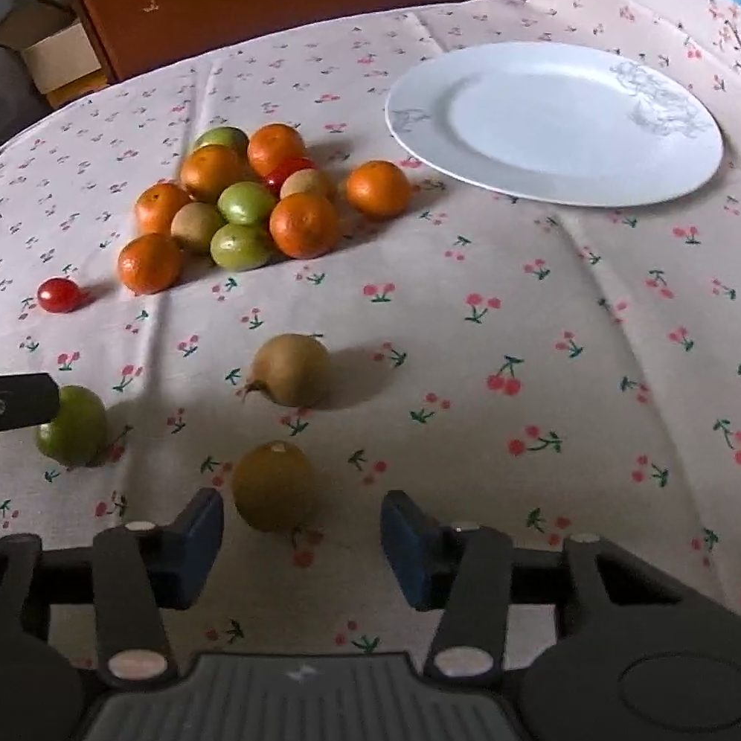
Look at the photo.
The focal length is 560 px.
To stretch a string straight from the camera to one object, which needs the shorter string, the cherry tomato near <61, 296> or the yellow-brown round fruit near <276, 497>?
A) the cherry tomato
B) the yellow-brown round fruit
B) the yellow-brown round fruit
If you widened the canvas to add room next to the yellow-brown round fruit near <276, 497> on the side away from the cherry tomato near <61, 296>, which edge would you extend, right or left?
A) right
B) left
A) right
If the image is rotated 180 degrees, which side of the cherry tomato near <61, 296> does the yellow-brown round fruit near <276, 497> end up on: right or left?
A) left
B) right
A) left
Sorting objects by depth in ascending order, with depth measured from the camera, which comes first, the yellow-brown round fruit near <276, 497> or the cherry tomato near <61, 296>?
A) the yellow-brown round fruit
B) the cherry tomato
A) the yellow-brown round fruit
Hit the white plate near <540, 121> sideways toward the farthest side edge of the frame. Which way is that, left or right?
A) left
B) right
A) left
